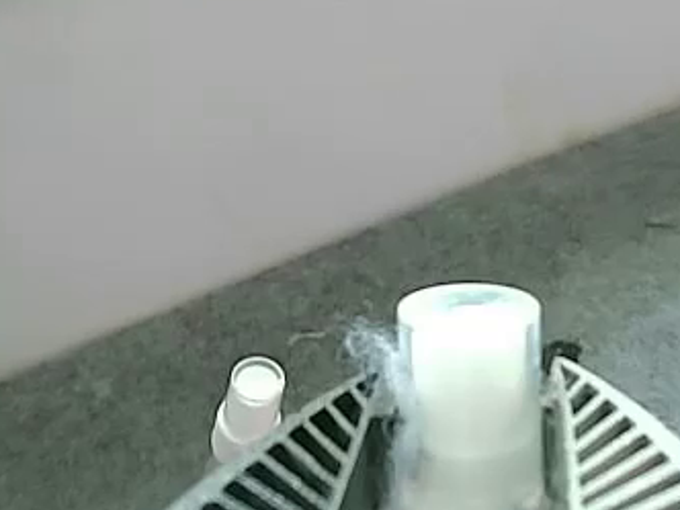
closer: point (173, 425) or point (422, 238):
Point (173, 425)
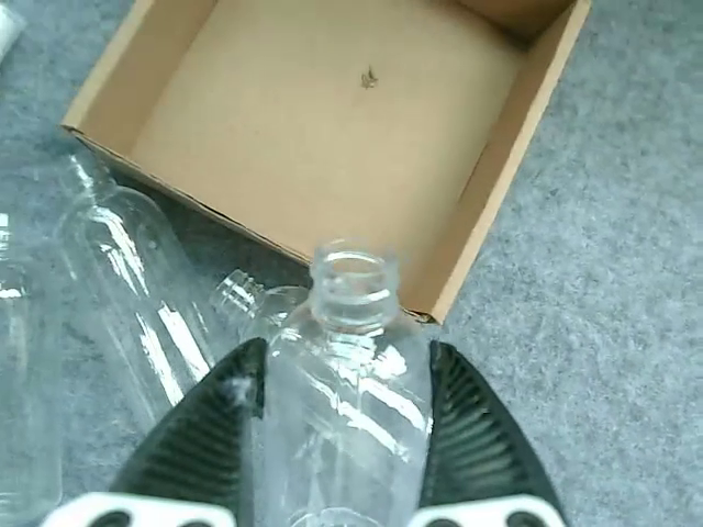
closer: point (640, 96) or point (103, 368):
Point (103, 368)
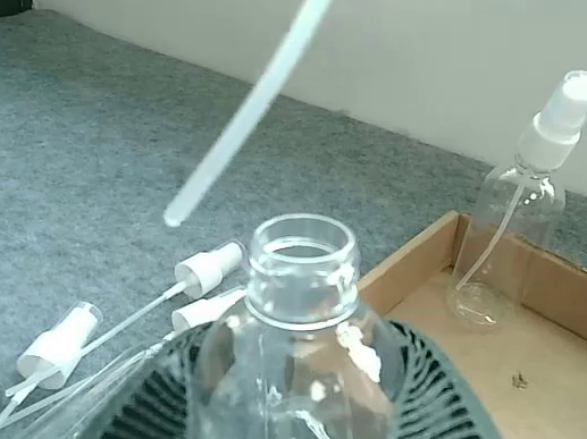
closer: point (148, 303) or point (254, 161):
Point (148, 303)
